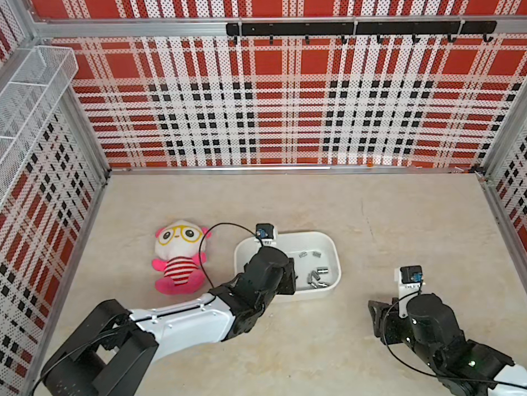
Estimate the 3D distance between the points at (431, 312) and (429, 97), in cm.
68.5
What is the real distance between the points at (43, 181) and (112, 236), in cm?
21.6
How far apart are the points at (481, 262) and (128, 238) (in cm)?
92.0
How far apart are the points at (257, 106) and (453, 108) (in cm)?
54.2
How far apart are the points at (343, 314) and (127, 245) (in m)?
0.577
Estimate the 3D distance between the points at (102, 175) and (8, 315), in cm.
51.4
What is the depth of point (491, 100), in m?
1.097
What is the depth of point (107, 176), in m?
1.253
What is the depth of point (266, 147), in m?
1.255
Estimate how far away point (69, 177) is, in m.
1.104
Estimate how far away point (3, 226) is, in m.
0.838
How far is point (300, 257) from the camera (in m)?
1.038
